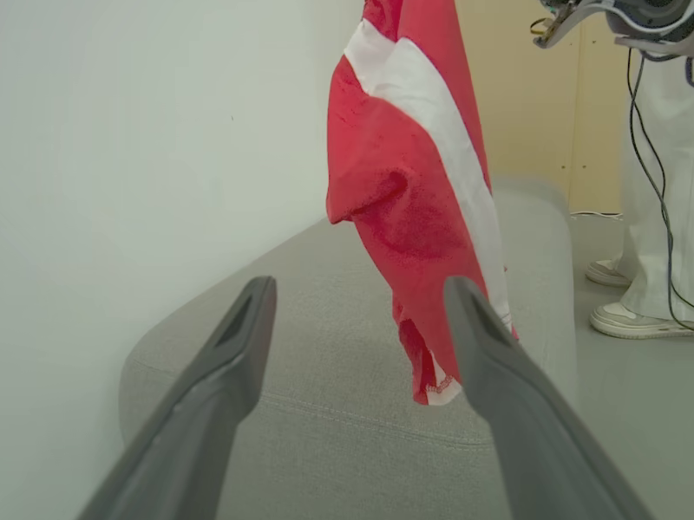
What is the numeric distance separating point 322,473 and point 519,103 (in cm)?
167.0

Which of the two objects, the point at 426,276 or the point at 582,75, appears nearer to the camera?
the point at 426,276

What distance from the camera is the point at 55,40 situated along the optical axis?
1.519 feet

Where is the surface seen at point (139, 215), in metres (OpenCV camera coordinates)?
(-0.287, -0.063, 0.599)

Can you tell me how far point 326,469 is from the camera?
1.357 feet

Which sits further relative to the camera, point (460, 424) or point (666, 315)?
point (666, 315)

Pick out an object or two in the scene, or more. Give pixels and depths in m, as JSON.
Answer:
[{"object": "garment", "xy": [412, 180], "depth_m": 0.213}, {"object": "seat", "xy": [352, 416], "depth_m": 0.411}]

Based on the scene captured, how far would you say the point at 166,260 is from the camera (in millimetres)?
650

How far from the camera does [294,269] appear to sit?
67.3 centimetres

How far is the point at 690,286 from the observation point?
2.755ft

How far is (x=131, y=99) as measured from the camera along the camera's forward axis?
0.555 meters

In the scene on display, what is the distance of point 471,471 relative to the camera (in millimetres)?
363

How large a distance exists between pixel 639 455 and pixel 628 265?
1.648ft

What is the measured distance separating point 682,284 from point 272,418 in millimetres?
887

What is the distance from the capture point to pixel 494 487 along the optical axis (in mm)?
358

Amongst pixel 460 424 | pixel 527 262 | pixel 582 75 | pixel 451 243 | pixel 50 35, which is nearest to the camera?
pixel 451 243

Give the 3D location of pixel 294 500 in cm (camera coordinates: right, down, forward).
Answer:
(-5.1, 23.9, 43.9)

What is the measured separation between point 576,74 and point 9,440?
1884 mm
